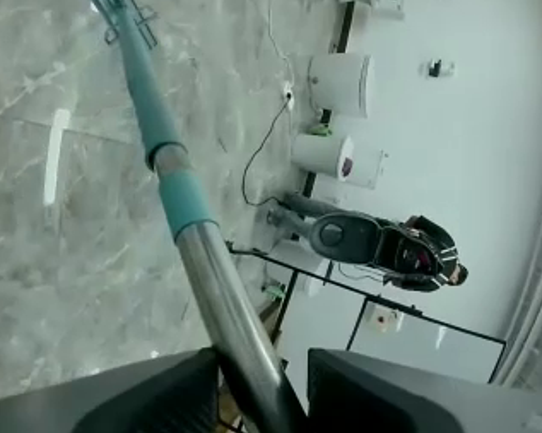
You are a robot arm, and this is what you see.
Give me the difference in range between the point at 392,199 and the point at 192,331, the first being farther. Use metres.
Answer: 1.15 meters.
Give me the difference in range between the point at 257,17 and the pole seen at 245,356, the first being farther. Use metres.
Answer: 1.01 meters.
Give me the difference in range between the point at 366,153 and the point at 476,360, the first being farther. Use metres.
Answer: 1.02 meters.
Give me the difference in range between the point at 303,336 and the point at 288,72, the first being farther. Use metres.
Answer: 1.23 meters.
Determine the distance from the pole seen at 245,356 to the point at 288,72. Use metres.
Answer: 1.82 meters.
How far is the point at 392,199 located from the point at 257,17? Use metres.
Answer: 2.06 meters.
